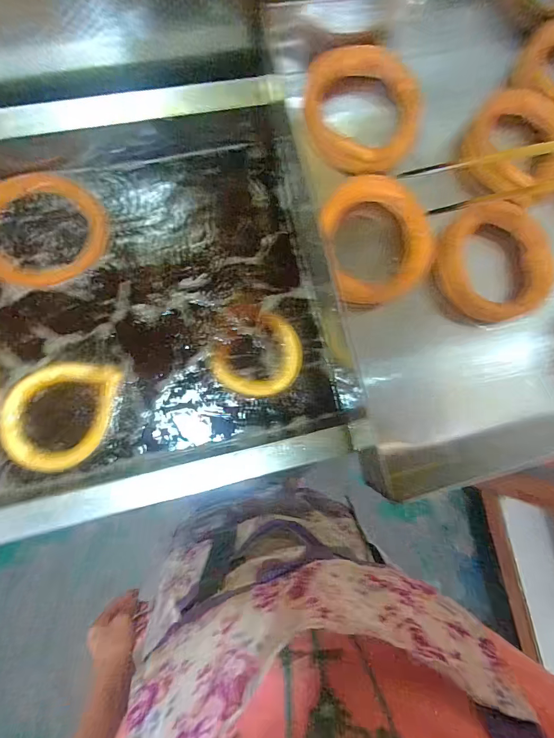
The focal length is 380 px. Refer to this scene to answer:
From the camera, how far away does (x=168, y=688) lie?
0.733 ft

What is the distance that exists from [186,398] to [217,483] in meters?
0.143

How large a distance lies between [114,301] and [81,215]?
14.8 centimetres

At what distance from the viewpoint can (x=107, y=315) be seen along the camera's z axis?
60.2 centimetres

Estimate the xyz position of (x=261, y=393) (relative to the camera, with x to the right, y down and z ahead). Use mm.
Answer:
(-25, 39, 609)

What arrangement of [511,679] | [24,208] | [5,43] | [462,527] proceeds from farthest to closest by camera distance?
[462,527]
[5,43]
[24,208]
[511,679]

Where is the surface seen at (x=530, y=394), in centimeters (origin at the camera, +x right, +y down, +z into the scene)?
(40.6, 4.1, 61.1)

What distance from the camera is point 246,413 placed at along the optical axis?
605 mm

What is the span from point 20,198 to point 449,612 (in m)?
0.762

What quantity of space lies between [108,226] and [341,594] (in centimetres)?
61.3

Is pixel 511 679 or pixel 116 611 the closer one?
pixel 511 679

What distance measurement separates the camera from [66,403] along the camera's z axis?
0.581m

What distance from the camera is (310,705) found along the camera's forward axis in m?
0.203

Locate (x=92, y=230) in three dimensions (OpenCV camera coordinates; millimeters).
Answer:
(-296, -223, 612)

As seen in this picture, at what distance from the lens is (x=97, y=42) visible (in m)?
0.738

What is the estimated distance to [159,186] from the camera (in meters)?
0.637

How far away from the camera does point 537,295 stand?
1.771ft

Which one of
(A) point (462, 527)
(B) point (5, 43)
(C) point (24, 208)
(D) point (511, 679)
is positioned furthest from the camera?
(A) point (462, 527)

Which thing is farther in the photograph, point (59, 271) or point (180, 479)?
point (59, 271)

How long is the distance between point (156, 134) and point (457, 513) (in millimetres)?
1455

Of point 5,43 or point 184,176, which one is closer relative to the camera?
point 184,176

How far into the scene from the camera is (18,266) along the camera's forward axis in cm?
58.6

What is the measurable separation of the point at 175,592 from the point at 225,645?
25.5 centimetres
